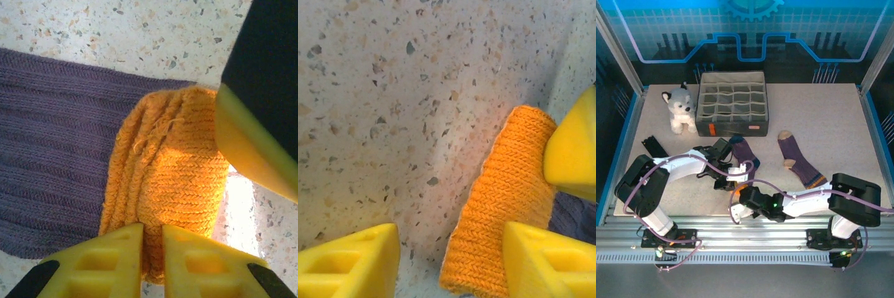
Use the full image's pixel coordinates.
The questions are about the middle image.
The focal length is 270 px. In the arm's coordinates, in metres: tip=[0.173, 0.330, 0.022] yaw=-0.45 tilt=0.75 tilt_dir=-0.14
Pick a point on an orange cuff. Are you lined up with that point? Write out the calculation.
Orange cuff: pixel (504, 208)
Going straight down, the gripper lands at: (426, 219)
Error right in the picture ≈ 0.024 m
Error up in the picture ≈ 0.003 m
Picture right, in the arm's axes = (cos(yaw), sin(yaw)) = (cos(-0.45), sin(-0.45)) = (0.900, -0.435)
Picture up, in the arm's axes = (-sin(yaw), cos(yaw)) = (0.435, 0.900)
Move = error right × picture right + error up × picture up = 0.024 × (0.900, -0.435) + 0.003 × (0.435, 0.900) = (0.023, -0.008) m
Goal = tip + move = (0.173, 0.330) + (0.023, -0.008) = (0.196, 0.322) m
Distance to move = √(0.023² + (-0.008)²) = 0.024 m
Lined up (within 0.02 m)? 0.024 ≥ 0.02, so no
